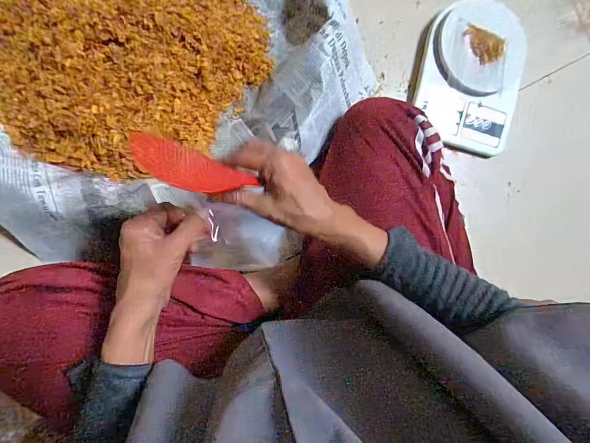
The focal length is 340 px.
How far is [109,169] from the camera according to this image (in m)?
0.441

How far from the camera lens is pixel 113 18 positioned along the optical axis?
425mm

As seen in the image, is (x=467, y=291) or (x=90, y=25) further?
(x=90, y=25)

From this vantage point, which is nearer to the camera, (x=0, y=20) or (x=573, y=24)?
(x=0, y=20)

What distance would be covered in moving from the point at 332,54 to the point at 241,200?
262 millimetres

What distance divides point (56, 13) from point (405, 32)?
0.487 m

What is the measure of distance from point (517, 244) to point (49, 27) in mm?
842

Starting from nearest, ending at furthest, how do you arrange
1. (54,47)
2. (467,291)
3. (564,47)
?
1. (467,291)
2. (54,47)
3. (564,47)

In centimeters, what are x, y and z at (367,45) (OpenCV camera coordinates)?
(11.2, -27.4, 54.2)

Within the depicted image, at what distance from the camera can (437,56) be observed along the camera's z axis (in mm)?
529

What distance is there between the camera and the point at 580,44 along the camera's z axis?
60.5cm

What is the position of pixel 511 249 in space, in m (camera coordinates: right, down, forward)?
(0.449, 0.059, 0.713)

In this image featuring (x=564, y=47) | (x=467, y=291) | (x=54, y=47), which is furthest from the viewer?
(x=564, y=47)

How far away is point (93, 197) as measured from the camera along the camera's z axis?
1.351ft

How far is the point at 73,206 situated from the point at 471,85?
0.572 m

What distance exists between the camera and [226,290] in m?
0.427

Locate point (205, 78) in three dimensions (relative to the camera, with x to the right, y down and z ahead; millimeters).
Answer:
(-123, -196, 474)

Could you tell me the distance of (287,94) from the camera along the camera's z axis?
472 mm

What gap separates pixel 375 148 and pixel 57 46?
40.2cm

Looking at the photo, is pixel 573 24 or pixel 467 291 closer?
pixel 467 291

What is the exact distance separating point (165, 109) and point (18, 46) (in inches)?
7.72

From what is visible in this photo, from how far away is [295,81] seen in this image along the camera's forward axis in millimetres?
466

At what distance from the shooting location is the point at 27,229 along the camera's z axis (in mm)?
406
